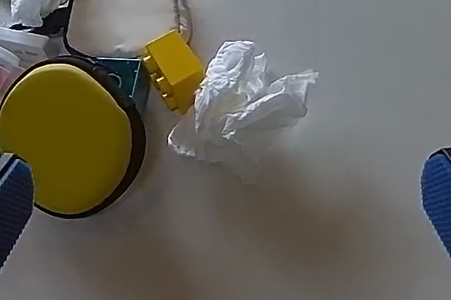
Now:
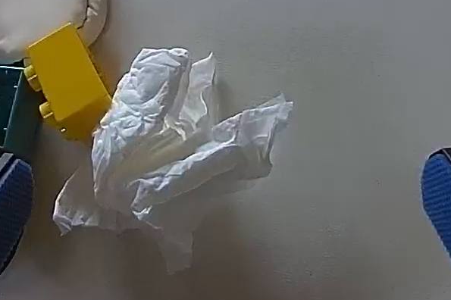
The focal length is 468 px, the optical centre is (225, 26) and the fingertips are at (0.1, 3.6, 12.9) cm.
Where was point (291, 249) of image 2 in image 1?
[322, 169]
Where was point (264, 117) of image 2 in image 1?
[301, 80]
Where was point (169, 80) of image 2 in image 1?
[243, 58]
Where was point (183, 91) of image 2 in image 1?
[250, 68]
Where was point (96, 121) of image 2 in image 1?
[197, 85]
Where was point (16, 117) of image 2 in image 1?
[136, 89]
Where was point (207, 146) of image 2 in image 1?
[268, 95]
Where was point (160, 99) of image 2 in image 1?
[238, 68]
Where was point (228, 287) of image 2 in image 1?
[281, 196]
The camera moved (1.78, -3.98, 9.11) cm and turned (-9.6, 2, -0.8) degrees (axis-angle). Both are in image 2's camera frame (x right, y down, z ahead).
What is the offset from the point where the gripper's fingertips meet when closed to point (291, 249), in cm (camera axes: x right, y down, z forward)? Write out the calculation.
In image 1: (322, 169)
Lens distortion: large, but it mostly cancels out here
Without the rotation = (322, 169) rotated by (9.6, -2, 0.8) degrees = (301, 87)
Parallax in y = 87 - 249 = -162 px
Pixels from centre = 87 - 26 = 61 px
Depth = (focal length * move down - pixels from centre * move ahead) / parallax = (468 * (-3.98) - 61 * 9.11) / (-162) = (-1862.64 - 555.71) / (-162) = -2418.35 / (-162) = 14.9 cm
Right of the camera ≈ 2.3 cm
Down from the camera ≈ 7.8 cm
Offset = (right, down, depth) - fingertips = (2.3, 7.8, 14.9) - (0.1, 3.6, 12.9) = (2.2, 4.2, 2.0) cm
Between the fingers? no
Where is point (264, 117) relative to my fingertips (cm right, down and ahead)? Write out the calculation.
In image 1: (301, 80)
Lens distortion: small
Without the rotation = (301, 80) rotated by (9.6, -2, 0.8) degrees = (284, 2)
Parallax in y = 2 - 117 = -115 px
Pixels from centre = 2 - 26 = -24 px
Depth = (focal length * move down - pixels from centre * move ahead) / parallax = (468 * (-3.98) - (-24) * 9.11) / (-115) = (-1862.64 - (-218.64)) / (-115) = -1644 / (-115) = 14.3 cm
Right of the camera = (x - centre x) * depth / focal length = (264 - 225) * 14.3 / 468 = 1.2 cm
Down from the camera = (y - centre y) * depth / focal length = (117 - 26) * 14.3 / 468 = 2.8 cm
Offset = (right, down, depth) - fingertips = (1.2, 2.8, 14.3) - (0.1, 3.6, 12.9) = (1.1, -0.8, 1.4) cm
Between the fingers? no
